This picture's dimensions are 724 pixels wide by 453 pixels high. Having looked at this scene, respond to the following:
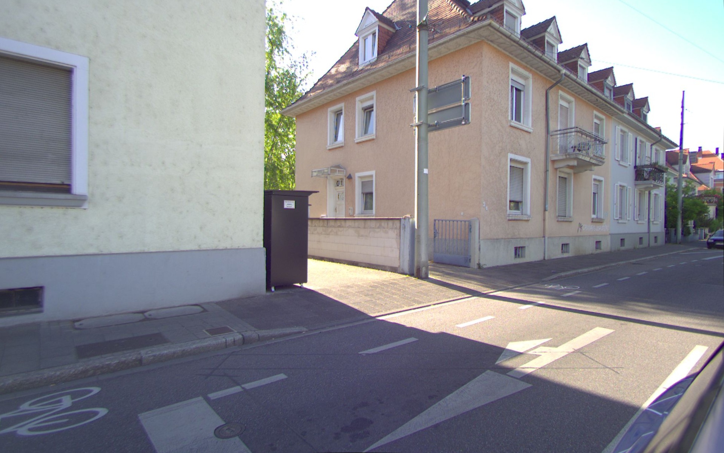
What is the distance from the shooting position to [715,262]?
1536 cm

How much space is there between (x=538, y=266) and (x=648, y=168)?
55.9 ft

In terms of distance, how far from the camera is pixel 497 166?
41.8ft

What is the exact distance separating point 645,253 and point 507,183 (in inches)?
424

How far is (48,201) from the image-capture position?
5091 millimetres

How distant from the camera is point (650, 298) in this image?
25.5 feet

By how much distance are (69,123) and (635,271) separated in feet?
49.9

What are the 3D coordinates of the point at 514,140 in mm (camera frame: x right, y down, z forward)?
(5657, -2822, 13413)

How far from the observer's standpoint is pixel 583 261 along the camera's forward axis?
14137mm

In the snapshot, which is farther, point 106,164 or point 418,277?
point 418,277

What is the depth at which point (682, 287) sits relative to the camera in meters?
9.16

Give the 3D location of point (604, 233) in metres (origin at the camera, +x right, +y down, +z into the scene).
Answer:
(12.87, 0.58, 19.46)

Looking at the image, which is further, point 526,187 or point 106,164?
point 526,187

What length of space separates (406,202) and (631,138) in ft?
55.1

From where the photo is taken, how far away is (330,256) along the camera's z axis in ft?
41.4

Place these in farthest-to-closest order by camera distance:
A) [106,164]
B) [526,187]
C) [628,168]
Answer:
[628,168], [526,187], [106,164]

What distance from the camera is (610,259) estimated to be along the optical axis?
1505 cm

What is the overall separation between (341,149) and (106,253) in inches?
518

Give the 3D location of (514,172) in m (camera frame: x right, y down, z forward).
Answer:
(5.79, -1.77, 13.79)

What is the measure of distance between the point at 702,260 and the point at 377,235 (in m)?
15.3

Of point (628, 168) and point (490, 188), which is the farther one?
point (628, 168)

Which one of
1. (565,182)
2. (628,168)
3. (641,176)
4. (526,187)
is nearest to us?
(526,187)

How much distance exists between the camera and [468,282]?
9291mm
